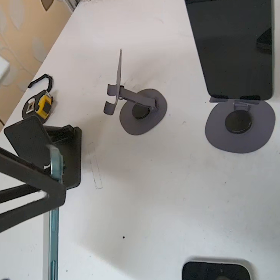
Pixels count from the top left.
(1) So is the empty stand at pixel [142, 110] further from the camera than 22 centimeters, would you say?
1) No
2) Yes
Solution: 2
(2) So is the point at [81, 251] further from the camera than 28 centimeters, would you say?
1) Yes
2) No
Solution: 1
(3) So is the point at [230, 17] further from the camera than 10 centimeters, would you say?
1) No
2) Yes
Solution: 2
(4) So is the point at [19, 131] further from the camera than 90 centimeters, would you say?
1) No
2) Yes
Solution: 1
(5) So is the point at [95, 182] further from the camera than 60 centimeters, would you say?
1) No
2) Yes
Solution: 1
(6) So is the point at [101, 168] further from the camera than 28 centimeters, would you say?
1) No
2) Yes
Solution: 2
